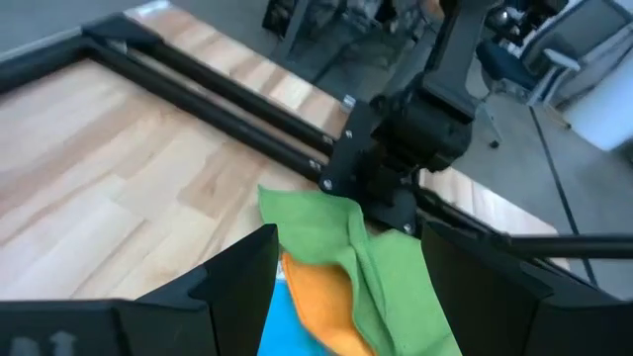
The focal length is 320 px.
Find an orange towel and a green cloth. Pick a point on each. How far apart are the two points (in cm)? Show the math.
Orange towel: pixel (319, 283), depth ≈ 28.9 cm
Green cloth: pixel (401, 324), depth ≈ 27.0 cm
Offset in the image plane ≈ 7.5 cm
Depth offset = 28.9 - 27.0 = 1.9 cm
Total distance = √(offset in the image plane² + depth offset²) = √(7.5² + 1.9²) = 7.7 cm
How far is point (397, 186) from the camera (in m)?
0.361
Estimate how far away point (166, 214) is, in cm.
28.8
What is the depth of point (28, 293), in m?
0.215
